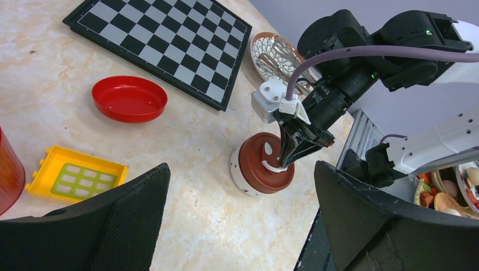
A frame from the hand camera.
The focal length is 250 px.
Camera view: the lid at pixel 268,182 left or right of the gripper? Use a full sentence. The lateral correction needed for the lid at pixel 268,182 is to the right.
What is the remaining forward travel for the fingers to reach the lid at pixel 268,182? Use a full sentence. Projected onto the approach axis, the distance from the fingertips to the lid at pixel 268,182 comes to 13.6 cm.
